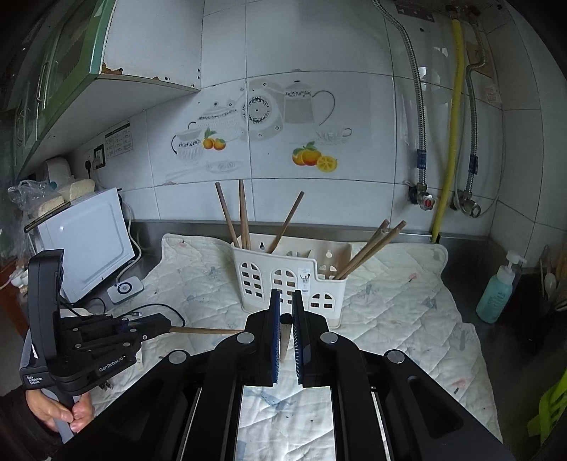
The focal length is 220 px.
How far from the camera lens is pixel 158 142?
0.504m

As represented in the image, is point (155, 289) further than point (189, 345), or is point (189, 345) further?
point (155, 289)

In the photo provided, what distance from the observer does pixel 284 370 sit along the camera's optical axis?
0.942 feet

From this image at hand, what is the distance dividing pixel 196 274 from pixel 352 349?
1.729 feet

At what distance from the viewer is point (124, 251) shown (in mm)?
566

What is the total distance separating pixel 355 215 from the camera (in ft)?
1.583

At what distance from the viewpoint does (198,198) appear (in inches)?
21.84

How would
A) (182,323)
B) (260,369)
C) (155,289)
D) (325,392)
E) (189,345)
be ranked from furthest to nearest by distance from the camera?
(155,289) → (182,323) → (189,345) → (325,392) → (260,369)

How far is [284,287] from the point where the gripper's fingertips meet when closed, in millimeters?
221

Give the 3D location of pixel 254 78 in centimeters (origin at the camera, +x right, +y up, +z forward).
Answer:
(-6.4, 36.7, 39.2)

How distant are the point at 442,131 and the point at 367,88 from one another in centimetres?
19.4

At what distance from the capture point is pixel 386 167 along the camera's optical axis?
0.419 m

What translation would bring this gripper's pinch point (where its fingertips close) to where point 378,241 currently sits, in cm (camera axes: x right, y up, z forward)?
(11.9, 3.6, 12.7)

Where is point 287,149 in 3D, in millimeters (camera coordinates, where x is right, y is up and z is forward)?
(11, 201, 453)

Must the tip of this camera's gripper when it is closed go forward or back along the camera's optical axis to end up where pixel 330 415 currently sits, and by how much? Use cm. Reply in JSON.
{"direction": "forward", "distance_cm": 8.3}

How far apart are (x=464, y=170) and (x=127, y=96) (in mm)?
772

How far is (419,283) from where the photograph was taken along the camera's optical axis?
443 mm

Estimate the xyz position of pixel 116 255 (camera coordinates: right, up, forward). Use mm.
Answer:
(-518, -46, 536)

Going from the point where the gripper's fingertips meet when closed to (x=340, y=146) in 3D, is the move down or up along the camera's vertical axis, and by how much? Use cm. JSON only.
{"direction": "up", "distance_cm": 23.9}

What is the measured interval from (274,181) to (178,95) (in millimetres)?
343

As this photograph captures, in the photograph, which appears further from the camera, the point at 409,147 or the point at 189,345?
the point at 409,147

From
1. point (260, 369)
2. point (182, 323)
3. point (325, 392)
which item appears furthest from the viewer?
point (182, 323)

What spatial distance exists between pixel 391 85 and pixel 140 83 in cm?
50.3

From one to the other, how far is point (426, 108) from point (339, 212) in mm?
328

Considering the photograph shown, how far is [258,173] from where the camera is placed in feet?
1.609

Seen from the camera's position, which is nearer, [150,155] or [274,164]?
[274,164]

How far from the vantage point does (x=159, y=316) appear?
0.671 ft
